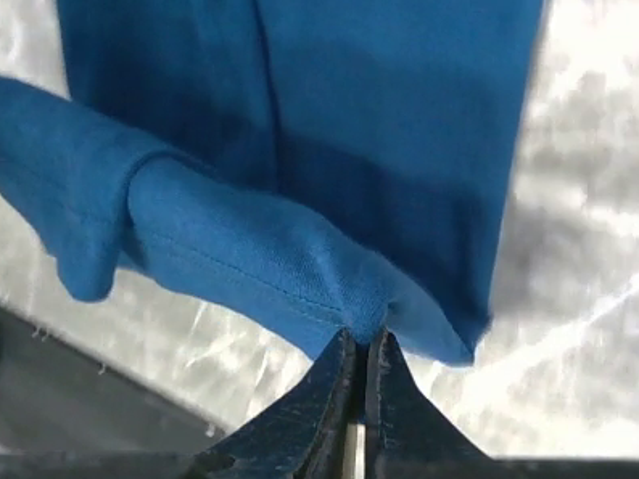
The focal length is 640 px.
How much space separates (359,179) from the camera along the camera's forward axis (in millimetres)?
251

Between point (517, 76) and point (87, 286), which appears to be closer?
point (87, 286)

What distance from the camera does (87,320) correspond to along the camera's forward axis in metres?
0.37

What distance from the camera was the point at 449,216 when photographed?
0.788 ft

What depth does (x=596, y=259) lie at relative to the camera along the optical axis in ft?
0.75

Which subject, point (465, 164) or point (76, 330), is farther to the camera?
point (76, 330)

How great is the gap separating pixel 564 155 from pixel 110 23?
18.8 centimetres

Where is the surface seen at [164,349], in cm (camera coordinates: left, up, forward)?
(8.3, -6.0, 35.1)

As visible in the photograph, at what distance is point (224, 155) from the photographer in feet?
0.86

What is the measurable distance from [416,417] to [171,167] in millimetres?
113

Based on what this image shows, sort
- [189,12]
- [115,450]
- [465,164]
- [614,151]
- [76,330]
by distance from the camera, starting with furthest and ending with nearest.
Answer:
[115,450]
[76,330]
[189,12]
[465,164]
[614,151]

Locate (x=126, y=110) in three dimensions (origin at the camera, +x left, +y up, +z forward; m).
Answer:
(0.081, 0.054, 0.279)

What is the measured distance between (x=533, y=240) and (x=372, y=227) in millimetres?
63

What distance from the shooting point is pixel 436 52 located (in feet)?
0.72

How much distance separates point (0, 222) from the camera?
14.26 inches

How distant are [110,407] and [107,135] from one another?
0.25 metres

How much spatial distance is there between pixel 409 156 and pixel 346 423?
6.31 inches

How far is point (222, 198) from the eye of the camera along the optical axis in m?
0.17

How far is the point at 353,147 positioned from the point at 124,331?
185 millimetres

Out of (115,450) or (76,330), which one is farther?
(115,450)

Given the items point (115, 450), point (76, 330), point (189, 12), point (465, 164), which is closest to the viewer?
point (465, 164)

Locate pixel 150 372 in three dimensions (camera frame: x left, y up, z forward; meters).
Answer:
(0.094, -0.075, 0.364)

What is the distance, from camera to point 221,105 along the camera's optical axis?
0.26 m
